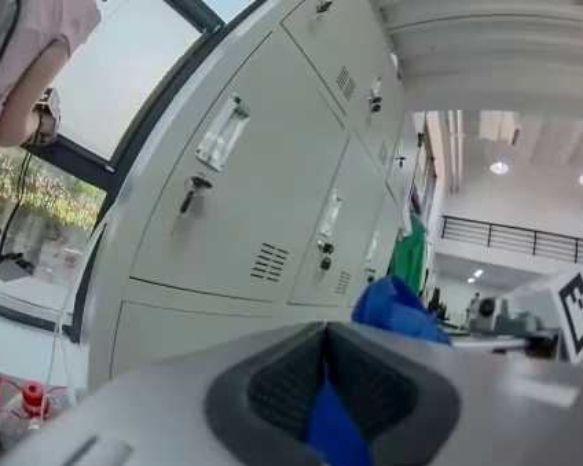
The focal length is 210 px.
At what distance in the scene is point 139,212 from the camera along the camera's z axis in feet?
0.716

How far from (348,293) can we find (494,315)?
50.7 cm

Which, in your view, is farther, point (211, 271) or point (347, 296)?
point (347, 296)

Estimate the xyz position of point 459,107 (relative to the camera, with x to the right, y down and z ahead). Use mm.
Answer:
(1393, -1055, 1223)

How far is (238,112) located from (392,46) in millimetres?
1893

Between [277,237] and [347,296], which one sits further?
[347,296]

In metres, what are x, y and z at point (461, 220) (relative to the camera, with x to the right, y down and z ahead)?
(4.939, -0.307, 4.879)

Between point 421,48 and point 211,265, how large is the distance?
2102 mm

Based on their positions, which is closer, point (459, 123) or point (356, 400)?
point (356, 400)

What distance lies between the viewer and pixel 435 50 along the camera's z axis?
1.065 meters

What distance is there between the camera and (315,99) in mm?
367

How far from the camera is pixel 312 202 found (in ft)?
1.384

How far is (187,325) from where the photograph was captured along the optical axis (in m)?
0.282

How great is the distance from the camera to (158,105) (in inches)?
28.74

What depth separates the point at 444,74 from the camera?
3.927ft

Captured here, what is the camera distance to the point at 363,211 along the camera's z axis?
586mm

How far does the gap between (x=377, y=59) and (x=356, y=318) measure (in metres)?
0.752

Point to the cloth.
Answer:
[330,425]
